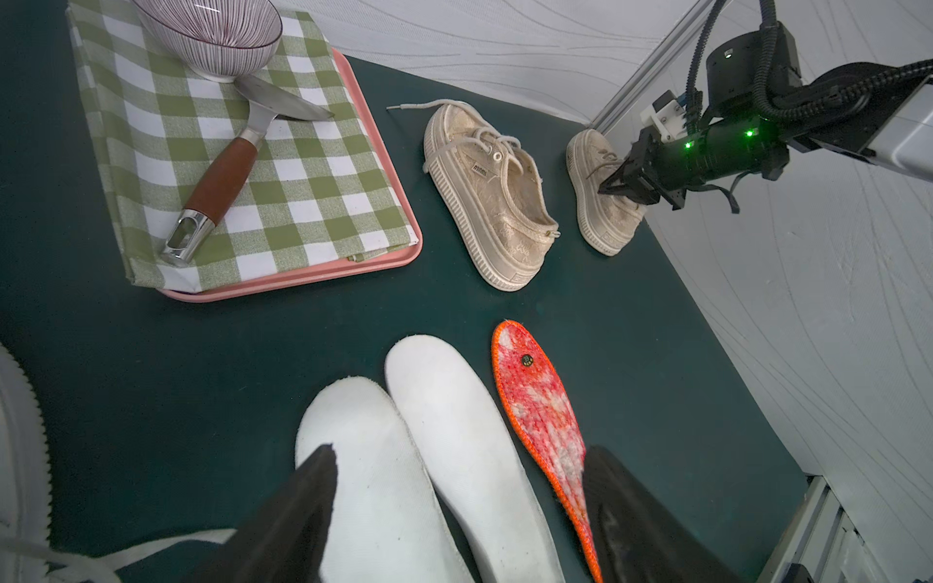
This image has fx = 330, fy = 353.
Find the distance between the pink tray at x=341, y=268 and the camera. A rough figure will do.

0.28 metres

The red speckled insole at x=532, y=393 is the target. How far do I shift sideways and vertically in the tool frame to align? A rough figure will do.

right: 0.07 metres, down: 0.14 metres

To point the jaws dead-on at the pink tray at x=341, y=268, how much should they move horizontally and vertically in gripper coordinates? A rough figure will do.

left: 0.11 metres, down: 0.03 metres

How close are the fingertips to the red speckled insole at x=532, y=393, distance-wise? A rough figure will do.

0.23 metres

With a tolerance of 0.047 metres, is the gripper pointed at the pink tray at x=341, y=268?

no

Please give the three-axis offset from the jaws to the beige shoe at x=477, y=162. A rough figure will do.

right: 0.02 metres, up: 0.04 metres, forward: 0.31 metres

